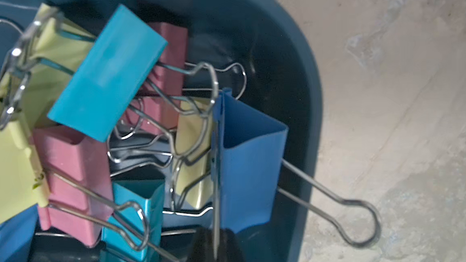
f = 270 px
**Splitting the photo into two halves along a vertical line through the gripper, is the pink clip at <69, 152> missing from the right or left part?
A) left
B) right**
B

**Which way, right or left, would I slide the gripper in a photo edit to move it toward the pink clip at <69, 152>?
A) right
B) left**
B

